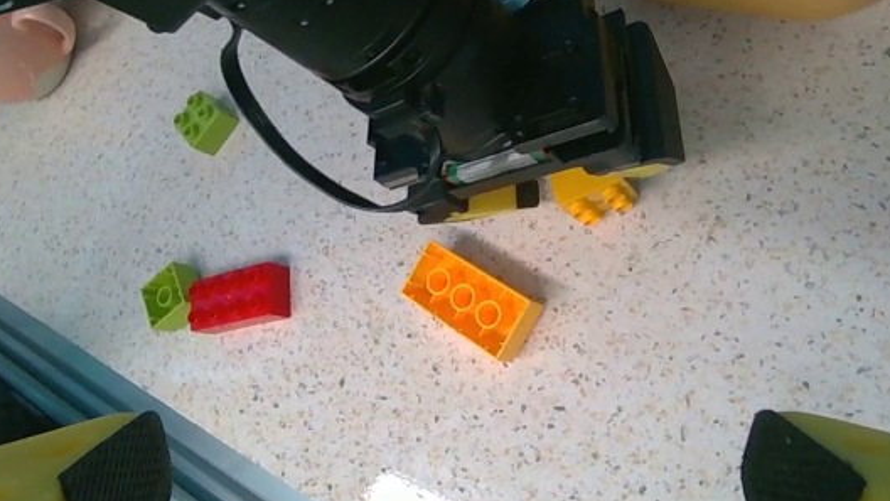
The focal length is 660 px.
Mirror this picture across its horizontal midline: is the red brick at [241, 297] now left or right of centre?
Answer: left
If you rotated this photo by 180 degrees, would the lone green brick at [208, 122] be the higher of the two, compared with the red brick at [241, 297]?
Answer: no
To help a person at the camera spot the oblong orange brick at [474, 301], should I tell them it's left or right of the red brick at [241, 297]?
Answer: right
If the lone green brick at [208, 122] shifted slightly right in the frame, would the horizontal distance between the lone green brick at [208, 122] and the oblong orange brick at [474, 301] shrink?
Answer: yes
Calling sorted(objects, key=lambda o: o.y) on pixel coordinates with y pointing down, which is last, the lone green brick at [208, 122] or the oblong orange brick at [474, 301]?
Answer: the oblong orange brick
